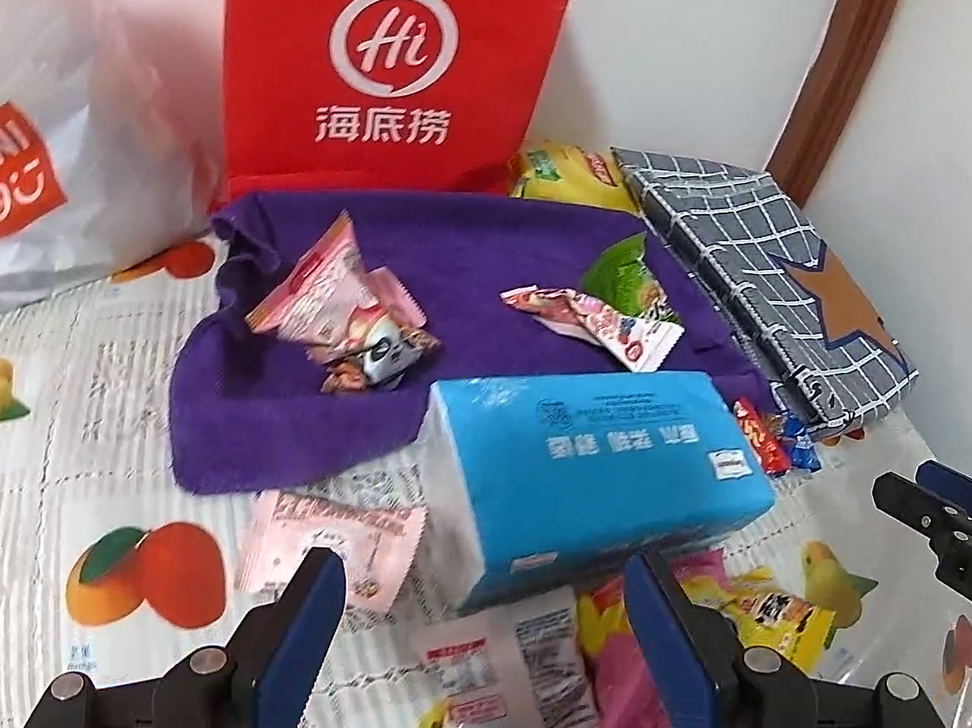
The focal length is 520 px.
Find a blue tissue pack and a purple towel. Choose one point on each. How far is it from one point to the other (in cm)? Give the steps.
Blue tissue pack: pixel (546, 476), depth: about 20.0 cm
Purple towel: pixel (251, 418), depth: about 21.3 cm
Difference across the image: about 12.9 cm
Depth difference = 21.3 - 20.0 = 1.3 cm
Distance = sqrt(difference across the image^2 + depth difference^2) = sqrt(12.9^2 + 1.3^2) = 13.0 cm
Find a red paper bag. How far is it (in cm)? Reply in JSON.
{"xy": [392, 18], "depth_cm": 25.6}
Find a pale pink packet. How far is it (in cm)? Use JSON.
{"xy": [373, 540], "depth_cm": 21.1}
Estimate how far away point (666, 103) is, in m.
0.495
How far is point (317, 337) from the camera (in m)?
0.236
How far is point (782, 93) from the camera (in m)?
0.511
